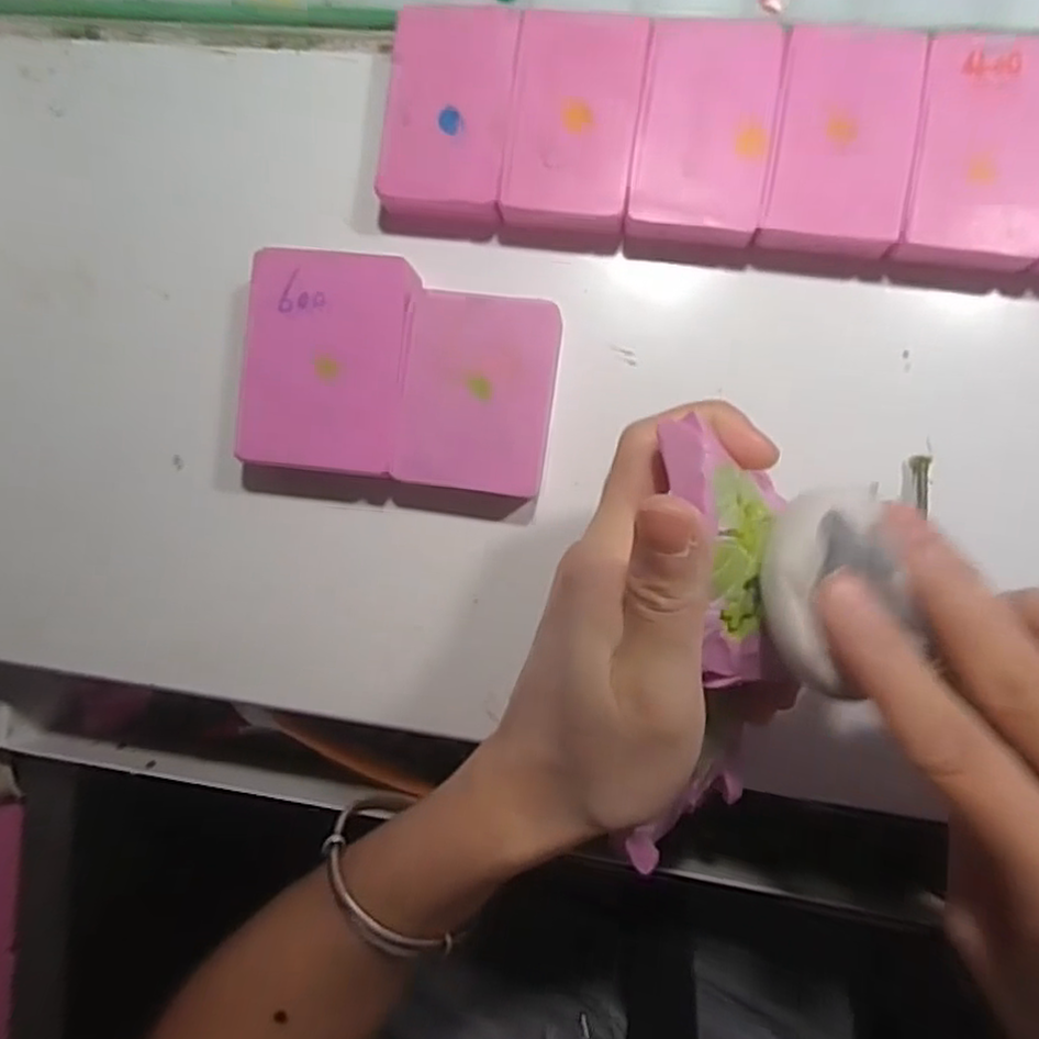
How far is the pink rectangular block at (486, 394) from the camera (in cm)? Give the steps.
Opposite edges: (494, 296), (467, 492)
Actual size ≈ 7.1 cm
Size in pixels = √((494 - 467)² + (492 - 296)²) = 198 px
Focal length ≈ 760 px
Depth = focal length · actual size / size in pixels = 760 · 7.1 / 198 = 27.3 cm
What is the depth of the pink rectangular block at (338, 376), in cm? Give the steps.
Opposite edges: (339, 251), (315, 471)
Actual size ≈ 8.1 cm
Size in pixels = √((339 - 315)² + (471 - 251)²) = 221 px
Depth = focal length · actual size / size in pixels = 760 · 8.1 / 221 = 27.9 cm
